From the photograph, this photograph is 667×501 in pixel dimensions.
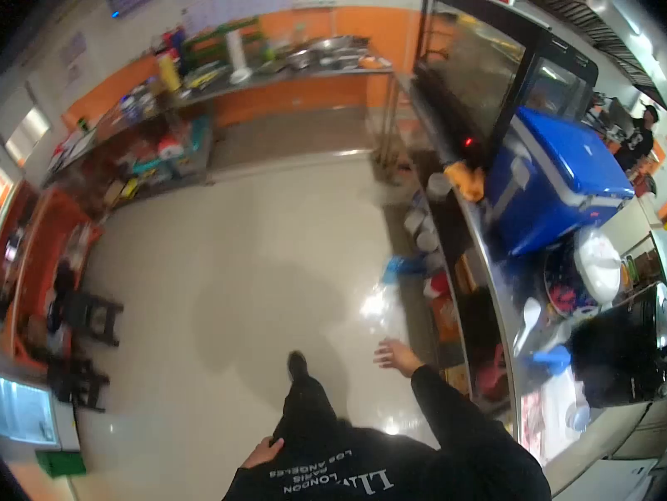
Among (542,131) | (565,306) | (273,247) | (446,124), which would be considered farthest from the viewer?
(273,247)

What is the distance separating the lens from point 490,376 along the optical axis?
808mm

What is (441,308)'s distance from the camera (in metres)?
1.33

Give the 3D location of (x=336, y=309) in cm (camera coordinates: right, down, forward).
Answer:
(2.2, 41.7, 176.4)

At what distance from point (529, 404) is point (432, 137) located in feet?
3.65

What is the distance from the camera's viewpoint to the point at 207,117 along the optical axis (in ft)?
5.16

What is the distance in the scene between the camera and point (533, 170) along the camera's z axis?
0.51m

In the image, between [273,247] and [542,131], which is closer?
[542,131]

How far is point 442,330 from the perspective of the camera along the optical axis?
52.09 inches

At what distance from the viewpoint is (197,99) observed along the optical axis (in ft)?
4.57

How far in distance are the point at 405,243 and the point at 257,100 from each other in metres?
1.54

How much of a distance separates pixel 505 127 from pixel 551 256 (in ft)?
1.40

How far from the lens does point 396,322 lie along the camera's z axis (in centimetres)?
155.6

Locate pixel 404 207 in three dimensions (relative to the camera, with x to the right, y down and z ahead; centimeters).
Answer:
(47.5, -29.3, 166.4)

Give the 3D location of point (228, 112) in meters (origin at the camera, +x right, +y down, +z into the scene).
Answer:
(-0.805, -1.060, 1.634)

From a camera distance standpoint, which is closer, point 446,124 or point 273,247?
point 446,124

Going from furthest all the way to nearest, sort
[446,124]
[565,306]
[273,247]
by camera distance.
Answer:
[273,247] > [446,124] > [565,306]

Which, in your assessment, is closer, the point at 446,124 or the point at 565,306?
the point at 565,306

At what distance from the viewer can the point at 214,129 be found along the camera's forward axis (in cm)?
170.6

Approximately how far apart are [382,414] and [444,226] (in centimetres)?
114.1

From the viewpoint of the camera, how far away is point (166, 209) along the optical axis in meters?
1.82

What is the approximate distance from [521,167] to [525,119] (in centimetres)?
14.5

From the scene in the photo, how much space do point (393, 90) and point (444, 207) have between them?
0.86 metres
